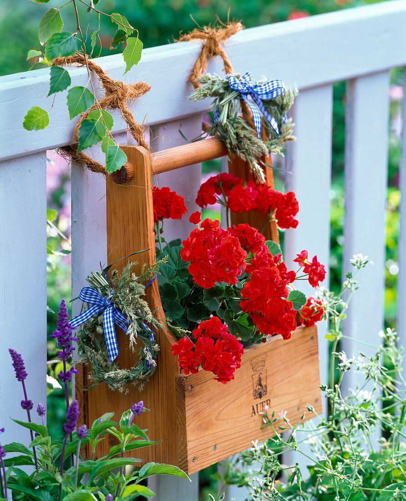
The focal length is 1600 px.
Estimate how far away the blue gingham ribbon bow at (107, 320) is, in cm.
214.5
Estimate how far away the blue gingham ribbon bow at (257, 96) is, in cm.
230.5
